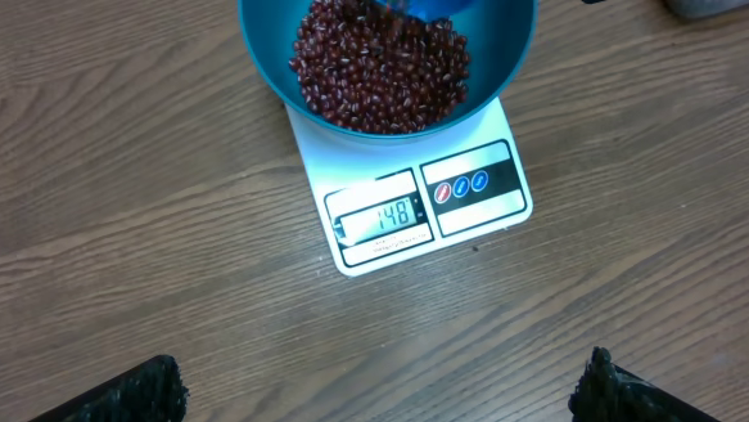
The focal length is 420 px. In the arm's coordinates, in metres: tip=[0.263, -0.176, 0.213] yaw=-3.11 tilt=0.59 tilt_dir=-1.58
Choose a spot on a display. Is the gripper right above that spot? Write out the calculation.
Display: at (382, 219)
Where the gripper would land: (377, 317)
Offset right in the image: about 0.003 m
Offset up in the image: about 0.071 m
Image right, in the arm's axes = (cos(yaw), sin(yaw)) = (cos(-3.11), sin(-3.11)) = (-1.000, -0.032)
Image up, in the arm's axes = (-sin(yaw), cos(yaw)) = (0.032, -1.000)
Move = offset right * image right + offset up * image up = 0.003 * (-1.000, -0.032) + 0.071 * (0.032, -1.000) = (-0.001, -0.071) m
Target = tip + move = (0.263, -0.176) + (-0.001, -0.071) = (0.262, -0.247) m
Length of the move = sqrt((-0.001)^2 + (-0.071)^2) = 0.071 m
Lined up (within 0.02 m)? 0.071 >= 0.02, so no
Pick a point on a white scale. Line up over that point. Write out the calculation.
White scale: at (414, 194)
Where the gripper would land: (377, 317)
Offset right in the image: about 0.026 m
Offset up in the image: about 0.089 m
Image right, in the arm's axes = (cos(yaw), sin(yaw)) = (cos(-3.11), sin(-3.11)) = (-1.000, -0.032)
Image up, in the arm's axes = (-sin(yaw), cos(yaw)) = (0.032, -1.000)
Move = offset right * image right + offset up * image up = 0.026 * (-1.000, -0.032) + 0.089 * (0.032, -1.000) = (-0.023, -0.090) m
Target = tip + move = (0.263, -0.176) + (-0.023, -0.090) = (0.240, -0.266) m
Length of the move = sqrt((-0.023)^2 + (-0.090)^2) = 0.093 m
Lined up to begin with (within 0.02 m)? 0.093 >= 0.02, so no
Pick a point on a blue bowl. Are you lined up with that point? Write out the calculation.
Blue bowl: at (496, 23)
Where the gripper would land: (377, 317)
Offset right in the image: about 0.076 m
Offset up in the image: about 0.195 m
Image right, in the arm's axes = (cos(yaw), sin(yaw)) = (cos(-3.11), sin(-3.11)) = (-1.000, -0.032)
Image up, in the arm's axes = (-sin(yaw), cos(yaw)) = (0.032, -1.000)
Move = offset right * image right + offset up * image up = 0.076 * (-1.000, -0.032) + 0.195 * (0.032, -1.000) = (-0.070, -0.197) m
Target = tip + move = (0.263, -0.176) + (-0.070, -0.197) = (0.193, -0.373) m
Length of the move = sqrt((-0.070)^2 + (-0.197)^2) = 0.209 m
Lined up (within 0.02 m)? 0.209 >= 0.02, so no
